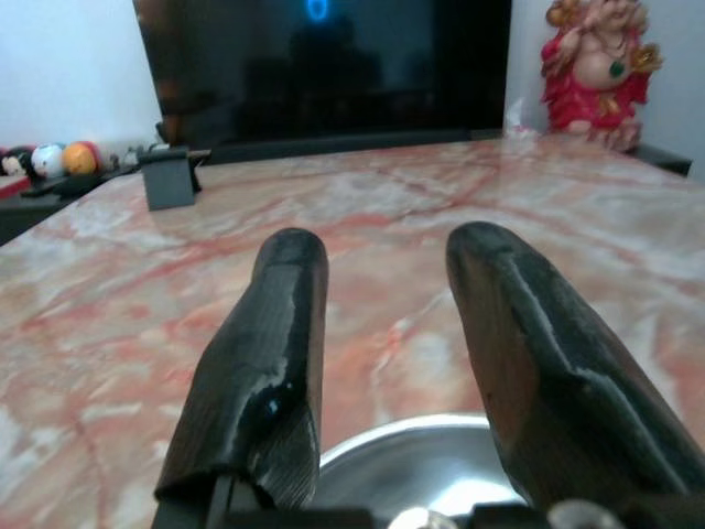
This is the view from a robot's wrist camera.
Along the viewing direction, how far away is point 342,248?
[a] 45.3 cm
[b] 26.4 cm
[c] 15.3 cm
a
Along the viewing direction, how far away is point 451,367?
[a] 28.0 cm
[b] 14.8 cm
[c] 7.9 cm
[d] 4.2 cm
a
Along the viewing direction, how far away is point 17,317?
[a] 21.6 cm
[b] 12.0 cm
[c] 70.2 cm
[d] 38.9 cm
d
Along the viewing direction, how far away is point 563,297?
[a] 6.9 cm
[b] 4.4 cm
a
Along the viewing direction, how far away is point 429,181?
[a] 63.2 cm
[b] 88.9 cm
a
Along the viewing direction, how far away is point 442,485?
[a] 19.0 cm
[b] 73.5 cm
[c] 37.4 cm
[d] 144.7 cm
a
